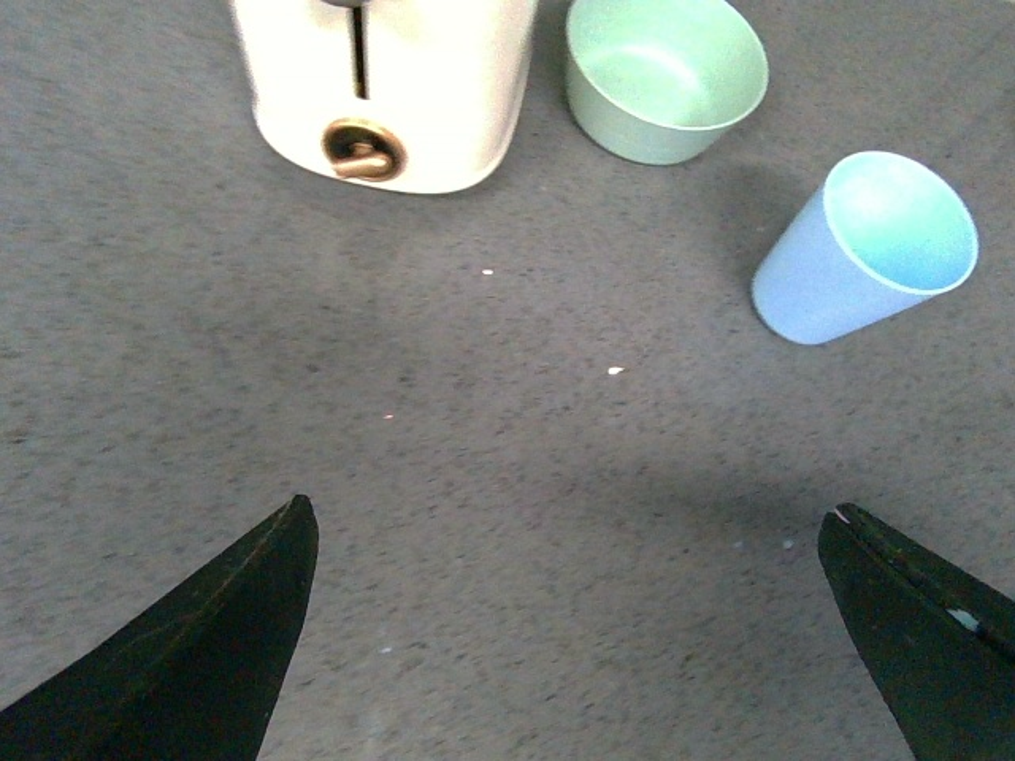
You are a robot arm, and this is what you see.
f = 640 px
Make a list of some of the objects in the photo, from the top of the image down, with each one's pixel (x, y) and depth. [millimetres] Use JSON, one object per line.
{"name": "green bowl", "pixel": [649, 81], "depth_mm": 396}
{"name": "cream toaster", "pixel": [406, 95], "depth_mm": 262}
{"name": "blue plastic cup", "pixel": [884, 235], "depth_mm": 325}

